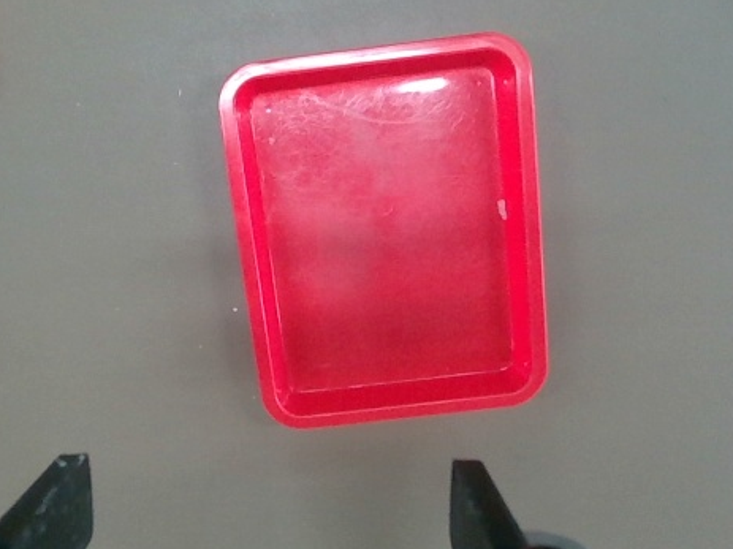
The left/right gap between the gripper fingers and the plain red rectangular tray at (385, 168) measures 3.0in right.
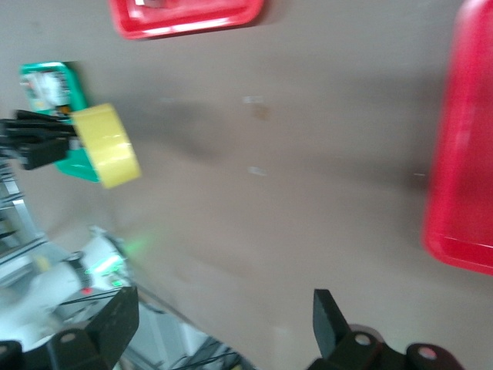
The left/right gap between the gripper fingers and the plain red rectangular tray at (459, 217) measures 11.6in right.
